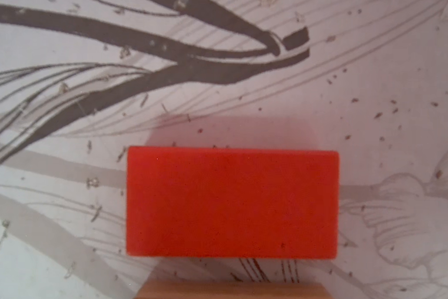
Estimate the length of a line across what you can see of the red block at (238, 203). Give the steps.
Real span ≈ 6.0 cm
Edges: (126, 201), (338, 205)
Apparent span = √((338 - 126)² + (205 - 201)²) = 212 px
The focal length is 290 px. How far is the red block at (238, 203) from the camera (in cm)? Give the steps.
Distance = focal length × real span / apparent span = 290 × 6.0 / 212 = 8.2 cm
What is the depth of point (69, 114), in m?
0.096
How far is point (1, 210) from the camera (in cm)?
9.6
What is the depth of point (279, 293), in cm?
9.0
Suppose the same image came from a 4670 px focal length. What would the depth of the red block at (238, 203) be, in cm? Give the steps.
Distance = focal length × real span / apparent span = 4670 × 6.0 / 212 = 132.2 cm
